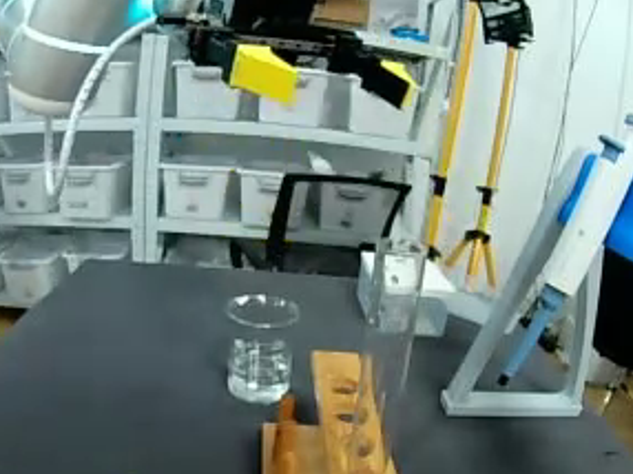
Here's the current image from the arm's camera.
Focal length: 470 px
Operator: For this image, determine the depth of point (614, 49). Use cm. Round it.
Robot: 221
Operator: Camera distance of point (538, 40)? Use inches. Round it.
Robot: 86
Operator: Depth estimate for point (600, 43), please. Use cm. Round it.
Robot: 220
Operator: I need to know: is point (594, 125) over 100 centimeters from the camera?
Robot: yep
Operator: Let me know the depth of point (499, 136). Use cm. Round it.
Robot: 190
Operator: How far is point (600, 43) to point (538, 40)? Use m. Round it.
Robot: 0.44
